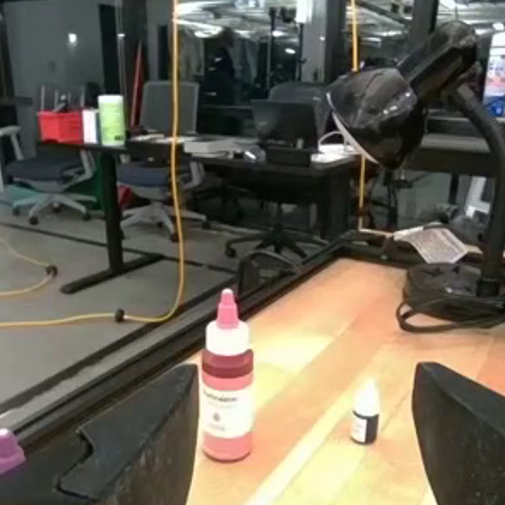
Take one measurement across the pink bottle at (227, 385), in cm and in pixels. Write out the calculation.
Real size ≈ 11.9 cm
Endpoints: (227, 290), (227, 461)
Size in the image = 461 − 290 = 171 px
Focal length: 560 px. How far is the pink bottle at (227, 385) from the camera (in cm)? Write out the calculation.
Distance from the camera = focal length × real size / size in the image = 560 × 11.9 / 171 = 39.0 cm
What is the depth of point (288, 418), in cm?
43.5
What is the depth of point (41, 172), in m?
4.217
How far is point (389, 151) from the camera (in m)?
0.625
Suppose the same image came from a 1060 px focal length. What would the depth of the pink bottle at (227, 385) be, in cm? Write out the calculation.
Distance from the camera = focal length × real size / size in the image = 1060 × 11.9 / 171 = 73.8 cm
